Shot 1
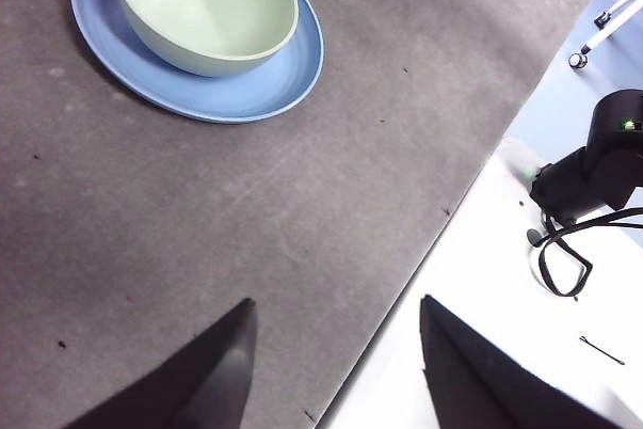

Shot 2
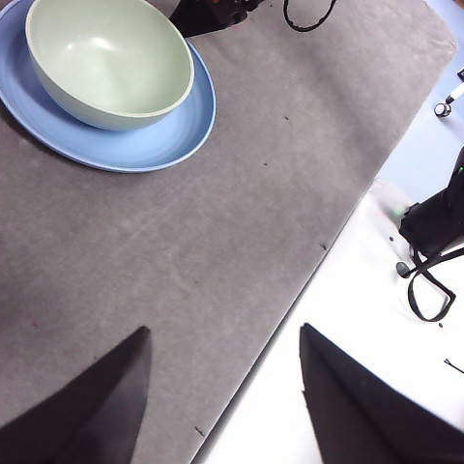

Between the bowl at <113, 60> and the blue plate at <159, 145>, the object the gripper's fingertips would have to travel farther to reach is the bowl.
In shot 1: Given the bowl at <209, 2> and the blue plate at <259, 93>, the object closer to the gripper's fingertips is the blue plate.
